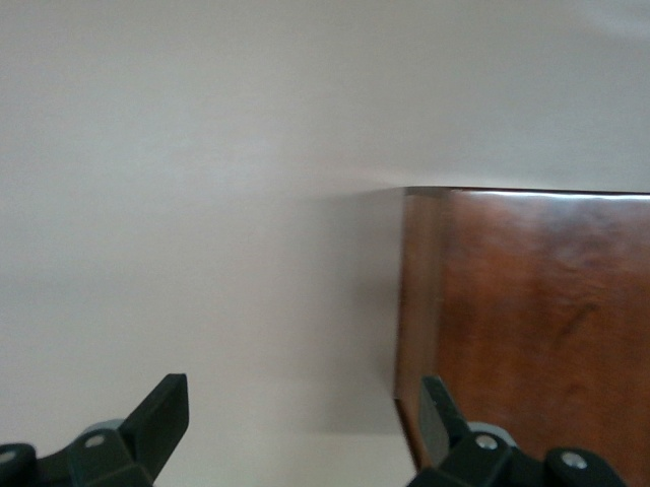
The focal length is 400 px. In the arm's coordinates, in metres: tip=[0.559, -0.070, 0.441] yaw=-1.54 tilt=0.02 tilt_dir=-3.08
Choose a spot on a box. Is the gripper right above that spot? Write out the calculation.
Box: pixel (528, 325)
Spot straight below the gripper: (321, 255)
Offset right in the picture ≈ 0.217 m
Offset up in the picture ≈ -0.049 m
Picture right, in the arm's axes = (cos(yaw), sin(yaw)) = (cos(-1.54), sin(-1.54)) = (0.031, -1.000)
Picture up, in the arm's axes = (-sin(yaw), cos(yaw)) = (1.000, 0.031)
Move = offset right * picture right + offset up * picture up = 0.217 * (0.031, -1.000) + (-0.049) * (1.000, 0.031) = (-0.042, -0.219) m
New position = tip + move = (0.559, -0.070) + (-0.042, -0.219) = (0.517, -0.289) m
Distance to move = sqrt((-0.042)^2 + (-0.219)^2) = 0.223 m
Lined up (within 0.02 m)? 0.223 >= 0.02, so no
